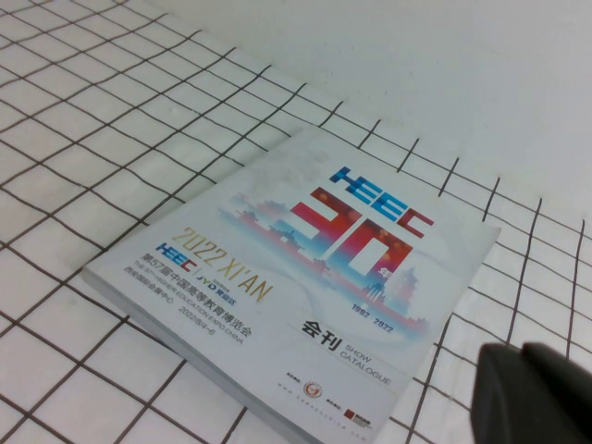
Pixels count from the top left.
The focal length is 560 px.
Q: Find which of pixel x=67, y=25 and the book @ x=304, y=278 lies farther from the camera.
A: Pixel x=67, y=25.
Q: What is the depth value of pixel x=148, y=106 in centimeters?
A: 54.5cm.
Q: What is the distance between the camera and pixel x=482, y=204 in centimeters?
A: 57.5cm.
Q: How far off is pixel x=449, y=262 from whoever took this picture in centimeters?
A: 48.3cm.
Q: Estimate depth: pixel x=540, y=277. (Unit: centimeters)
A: 51.6cm.
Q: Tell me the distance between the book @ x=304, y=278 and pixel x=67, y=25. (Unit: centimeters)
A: 40.5cm.
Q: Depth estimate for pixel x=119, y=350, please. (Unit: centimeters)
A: 34.9cm.
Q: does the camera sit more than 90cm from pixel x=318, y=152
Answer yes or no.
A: No.
